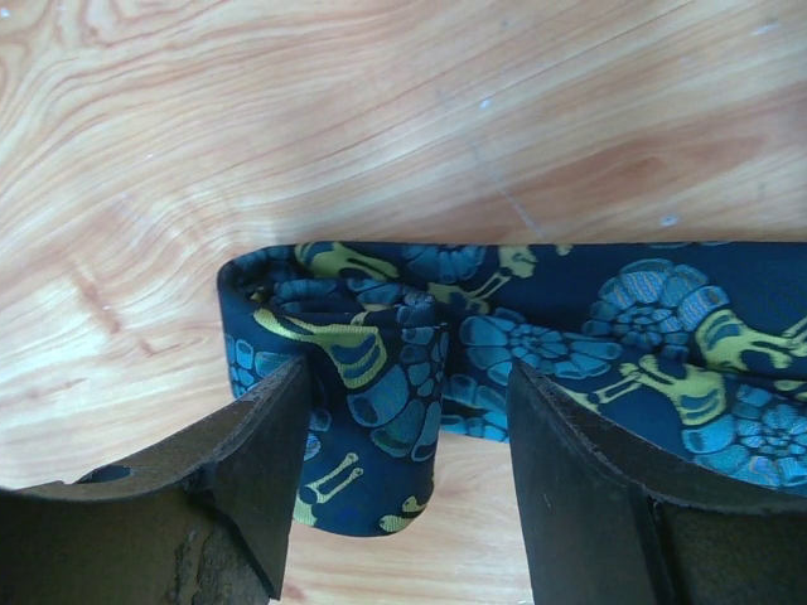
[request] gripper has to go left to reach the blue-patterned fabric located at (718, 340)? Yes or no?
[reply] No.
